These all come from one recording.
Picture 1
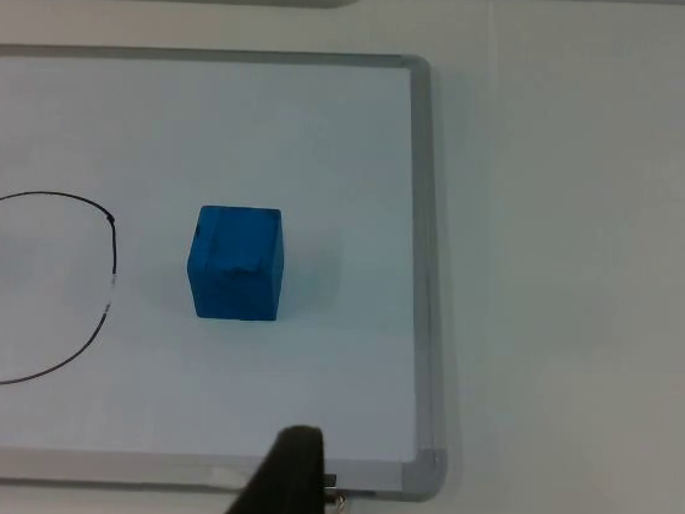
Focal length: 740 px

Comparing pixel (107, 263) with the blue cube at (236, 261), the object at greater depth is pixel (107, 263).
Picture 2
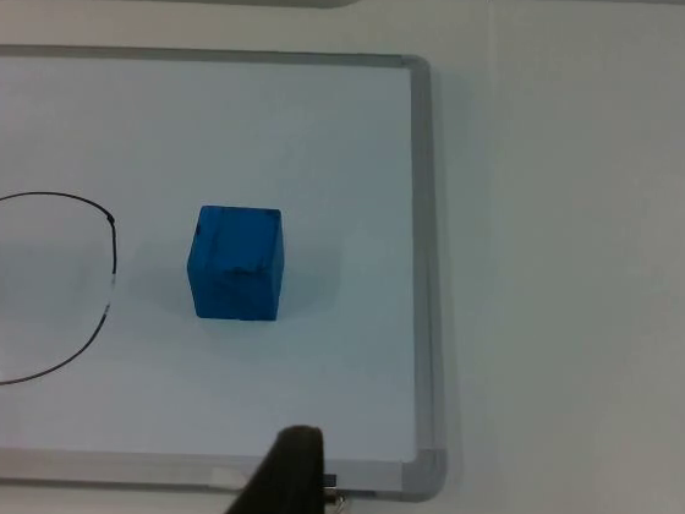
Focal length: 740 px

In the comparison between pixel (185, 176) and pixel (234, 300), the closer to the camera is pixel (234, 300).
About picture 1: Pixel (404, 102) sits 0.602 metres from the camera.
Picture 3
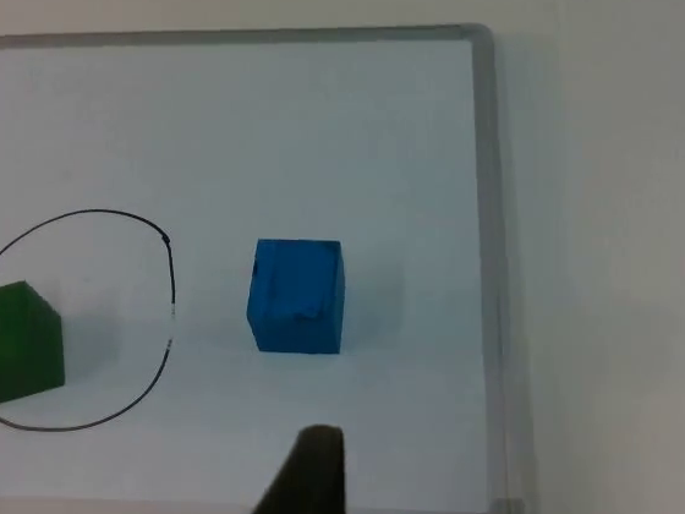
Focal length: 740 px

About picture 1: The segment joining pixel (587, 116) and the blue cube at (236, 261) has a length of 0.328 metres.
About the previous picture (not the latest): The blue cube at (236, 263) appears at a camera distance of 0.427 metres.
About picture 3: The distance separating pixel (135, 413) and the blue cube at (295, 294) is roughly 0.123 metres.
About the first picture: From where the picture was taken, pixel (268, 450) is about 0.407 metres away.
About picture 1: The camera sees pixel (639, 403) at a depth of 0.428 metres.
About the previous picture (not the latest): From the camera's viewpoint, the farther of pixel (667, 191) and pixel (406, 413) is pixel (667, 191).
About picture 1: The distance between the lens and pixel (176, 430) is 0.417 metres.
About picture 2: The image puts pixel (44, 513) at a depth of 0.392 metres.
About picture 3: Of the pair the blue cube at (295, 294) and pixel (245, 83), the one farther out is pixel (245, 83).
